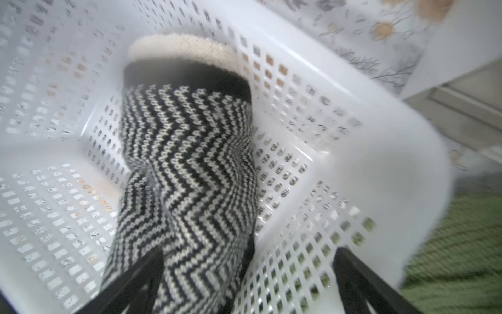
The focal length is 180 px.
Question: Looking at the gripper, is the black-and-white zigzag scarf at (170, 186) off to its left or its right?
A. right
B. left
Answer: B. left

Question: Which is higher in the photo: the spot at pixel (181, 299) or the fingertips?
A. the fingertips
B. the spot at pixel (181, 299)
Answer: A. the fingertips

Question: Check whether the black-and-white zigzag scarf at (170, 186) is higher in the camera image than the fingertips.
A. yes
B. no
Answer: A. yes

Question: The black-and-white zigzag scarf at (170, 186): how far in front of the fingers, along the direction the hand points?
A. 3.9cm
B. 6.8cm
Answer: A. 3.9cm

